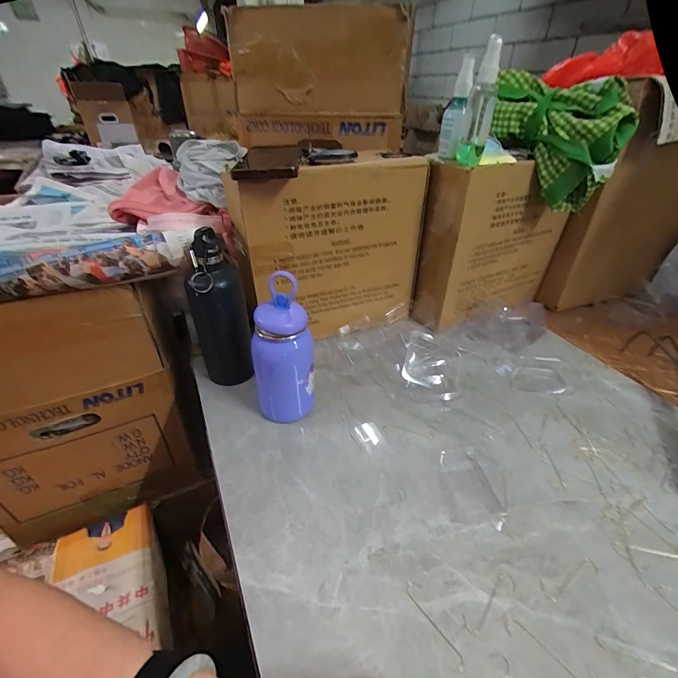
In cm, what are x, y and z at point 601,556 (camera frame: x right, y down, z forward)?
(25.1, 20.7, 33.1)

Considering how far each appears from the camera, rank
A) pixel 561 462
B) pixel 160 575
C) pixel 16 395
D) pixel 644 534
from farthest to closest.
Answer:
pixel 160 575 > pixel 16 395 > pixel 561 462 > pixel 644 534

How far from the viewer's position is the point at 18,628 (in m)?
0.241

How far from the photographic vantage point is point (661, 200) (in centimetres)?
63.3

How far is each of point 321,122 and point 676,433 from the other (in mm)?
743

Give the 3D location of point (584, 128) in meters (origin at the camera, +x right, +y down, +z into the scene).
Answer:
(0.338, -0.289, 0.478)

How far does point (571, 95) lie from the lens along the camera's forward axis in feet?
1.629

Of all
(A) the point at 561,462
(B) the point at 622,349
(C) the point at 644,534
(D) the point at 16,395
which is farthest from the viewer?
(B) the point at 622,349

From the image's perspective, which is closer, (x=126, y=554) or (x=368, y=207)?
(x=368, y=207)

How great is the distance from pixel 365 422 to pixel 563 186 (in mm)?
454

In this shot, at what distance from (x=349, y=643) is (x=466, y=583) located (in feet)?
0.372

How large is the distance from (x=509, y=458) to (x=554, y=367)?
21.6cm

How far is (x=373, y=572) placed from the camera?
316mm

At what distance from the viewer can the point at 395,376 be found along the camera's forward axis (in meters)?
0.529

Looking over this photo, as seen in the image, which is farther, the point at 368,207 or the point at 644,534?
the point at 368,207

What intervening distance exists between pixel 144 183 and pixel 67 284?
280 millimetres

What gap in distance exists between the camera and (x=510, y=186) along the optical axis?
51.7cm

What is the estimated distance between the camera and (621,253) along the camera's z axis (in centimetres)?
69.2

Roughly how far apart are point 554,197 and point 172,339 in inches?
28.00

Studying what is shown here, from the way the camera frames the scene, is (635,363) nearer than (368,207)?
No

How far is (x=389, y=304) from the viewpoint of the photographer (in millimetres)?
624

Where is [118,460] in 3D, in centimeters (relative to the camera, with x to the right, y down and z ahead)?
(-39.2, 21.5, 61.6)

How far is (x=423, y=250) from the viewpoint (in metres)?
0.588
